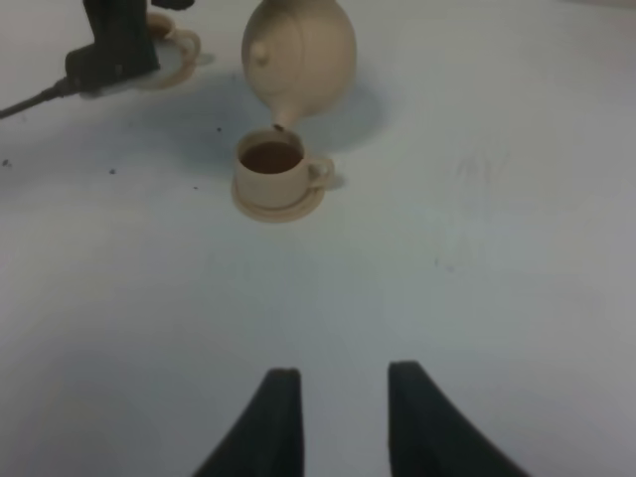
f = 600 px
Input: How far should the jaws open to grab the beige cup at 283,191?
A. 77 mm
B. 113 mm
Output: A
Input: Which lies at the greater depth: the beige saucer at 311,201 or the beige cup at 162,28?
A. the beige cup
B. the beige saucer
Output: A
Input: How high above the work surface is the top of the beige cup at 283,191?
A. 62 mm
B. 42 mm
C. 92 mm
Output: B
